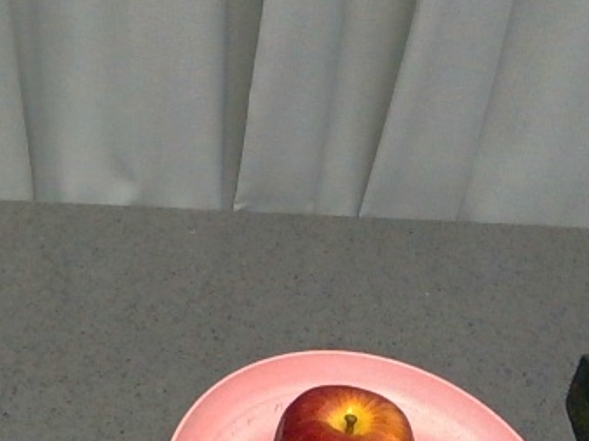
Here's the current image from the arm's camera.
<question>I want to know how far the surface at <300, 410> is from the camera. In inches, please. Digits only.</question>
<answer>14.9</answer>
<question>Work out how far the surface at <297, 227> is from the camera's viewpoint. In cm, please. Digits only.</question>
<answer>69.3</answer>
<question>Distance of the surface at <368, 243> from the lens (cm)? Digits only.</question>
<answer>68.3</answer>
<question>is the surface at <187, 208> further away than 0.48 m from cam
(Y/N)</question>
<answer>Y</answer>
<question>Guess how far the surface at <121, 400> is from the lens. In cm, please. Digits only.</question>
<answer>46.2</answer>
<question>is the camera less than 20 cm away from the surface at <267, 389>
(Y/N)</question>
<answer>N</answer>
